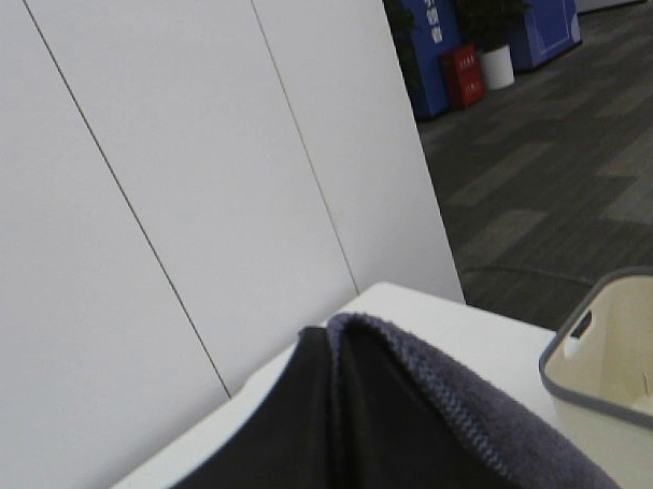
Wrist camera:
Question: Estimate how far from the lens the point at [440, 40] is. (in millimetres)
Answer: Looks like 5221 mm.

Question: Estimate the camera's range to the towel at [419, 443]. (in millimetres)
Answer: The camera is 74 mm from the towel at [419, 443].

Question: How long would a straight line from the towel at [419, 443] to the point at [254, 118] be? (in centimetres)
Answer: It comes to 106.4 cm.

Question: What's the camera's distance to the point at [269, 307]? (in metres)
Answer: Somewhere near 1.178 m.

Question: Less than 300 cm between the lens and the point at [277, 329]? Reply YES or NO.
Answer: YES

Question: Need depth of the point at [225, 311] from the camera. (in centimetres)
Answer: Estimated at 110.9 cm.

